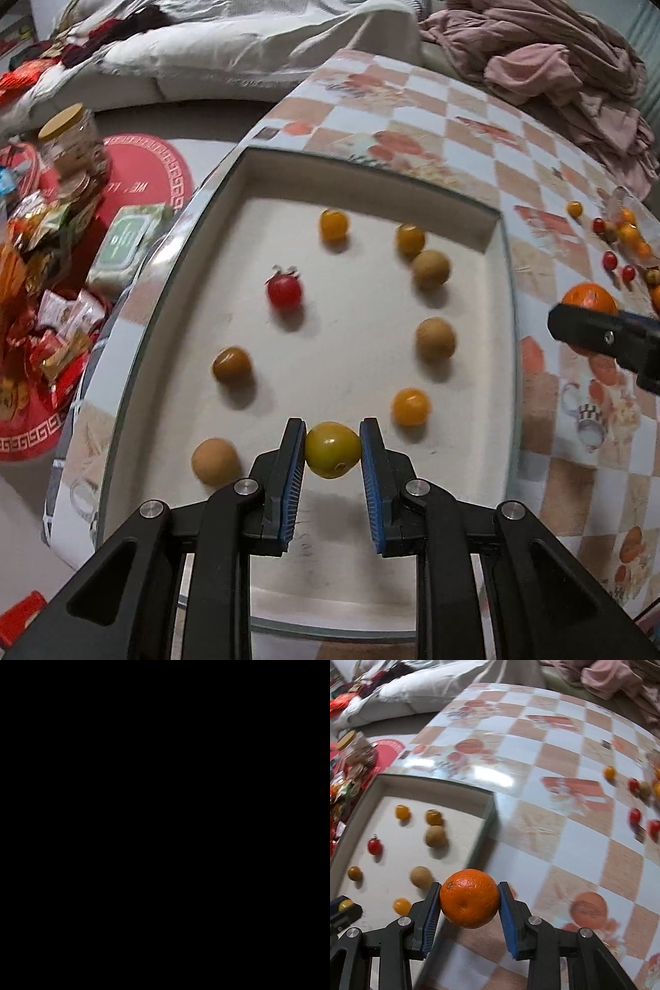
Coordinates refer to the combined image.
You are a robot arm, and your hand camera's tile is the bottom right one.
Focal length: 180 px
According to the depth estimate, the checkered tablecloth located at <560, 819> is twenty-one centimetres from the camera.
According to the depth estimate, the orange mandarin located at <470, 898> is nine centimetres from the camera.
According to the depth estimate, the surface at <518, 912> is eight centimetres from the camera.
